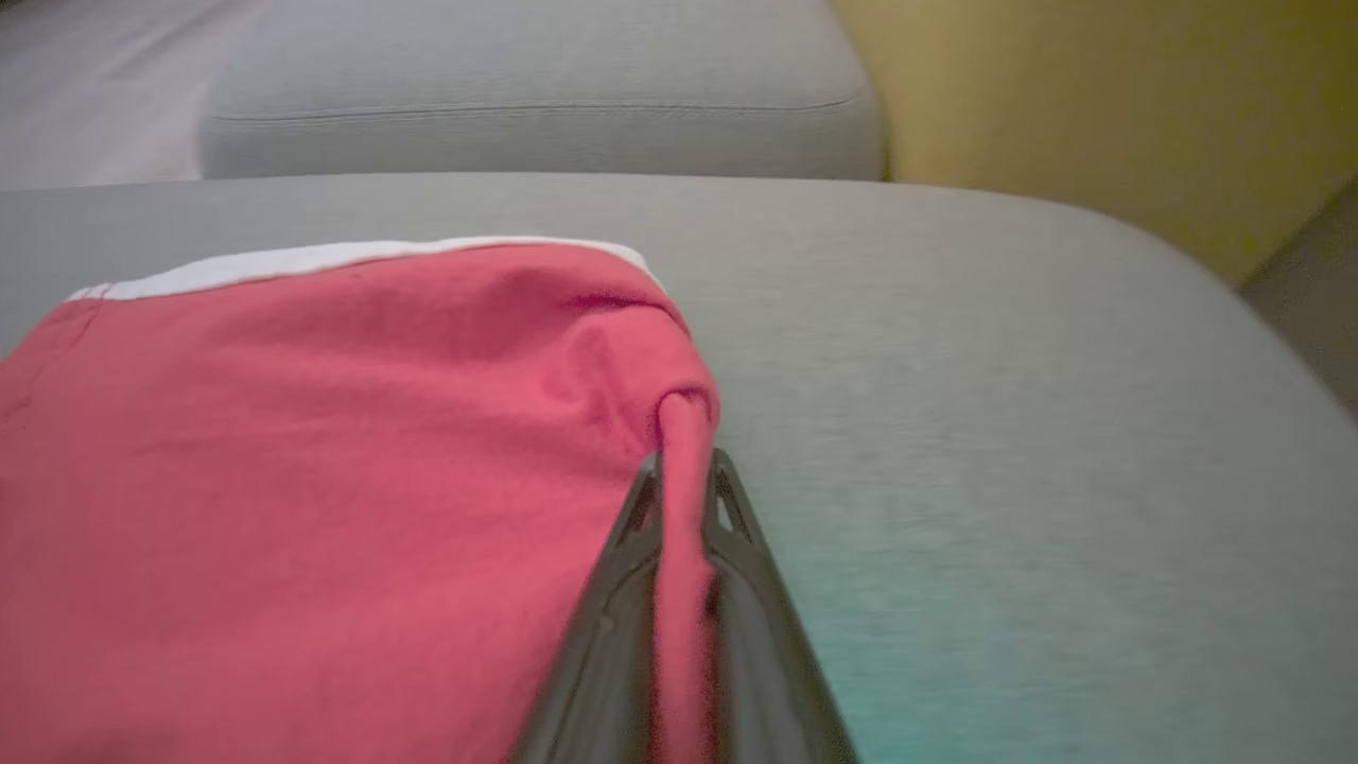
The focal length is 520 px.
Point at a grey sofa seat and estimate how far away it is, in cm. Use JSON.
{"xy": [403, 86], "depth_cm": 38.5}
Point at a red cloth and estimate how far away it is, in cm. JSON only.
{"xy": [346, 394], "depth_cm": 15.6}
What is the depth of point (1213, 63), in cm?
28.2
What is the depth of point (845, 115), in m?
0.423
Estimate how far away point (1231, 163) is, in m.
0.331
